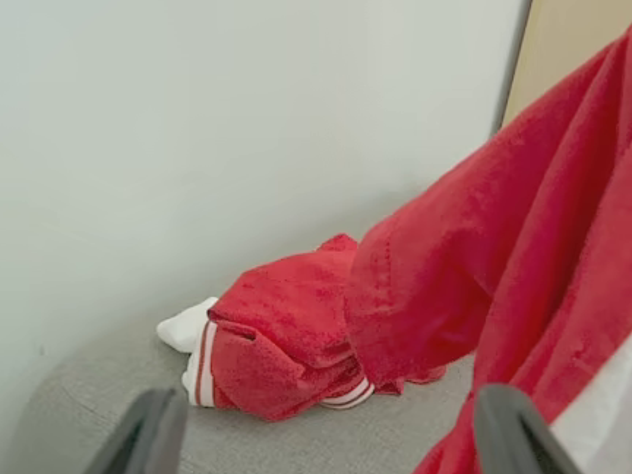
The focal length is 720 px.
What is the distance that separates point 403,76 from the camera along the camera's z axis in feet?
4.024

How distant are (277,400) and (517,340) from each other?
0.302 metres

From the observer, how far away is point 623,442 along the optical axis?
15.8 cm

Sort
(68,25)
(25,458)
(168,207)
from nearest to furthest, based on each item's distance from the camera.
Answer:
(25,458)
(68,25)
(168,207)

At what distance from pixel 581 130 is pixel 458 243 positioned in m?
0.045

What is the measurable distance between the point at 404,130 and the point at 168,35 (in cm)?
64.9

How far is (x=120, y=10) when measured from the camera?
67.3cm

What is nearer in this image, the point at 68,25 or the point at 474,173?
the point at 474,173

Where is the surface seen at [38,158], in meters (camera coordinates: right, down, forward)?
(-0.241, -0.067, 0.633)

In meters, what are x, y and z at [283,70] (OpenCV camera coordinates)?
(-0.040, -0.200, 0.917)

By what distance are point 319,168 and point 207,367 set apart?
630 mm

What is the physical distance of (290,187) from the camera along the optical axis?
1.019 m

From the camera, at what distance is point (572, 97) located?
0.197 metres

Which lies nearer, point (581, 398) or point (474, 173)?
point (581, 398)

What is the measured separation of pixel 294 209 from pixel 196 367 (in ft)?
1.890

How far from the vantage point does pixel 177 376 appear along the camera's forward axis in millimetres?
521

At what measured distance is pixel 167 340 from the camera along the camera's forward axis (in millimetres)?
552

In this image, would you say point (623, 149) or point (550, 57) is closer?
point (623, 149)

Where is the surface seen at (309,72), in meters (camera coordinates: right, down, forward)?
(-0.009, -0.210, 0.970)

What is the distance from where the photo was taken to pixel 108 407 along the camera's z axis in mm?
507

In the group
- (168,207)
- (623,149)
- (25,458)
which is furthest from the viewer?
(168,207)

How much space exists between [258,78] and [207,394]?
49.5 cm

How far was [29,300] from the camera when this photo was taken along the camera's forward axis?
0.664 meters
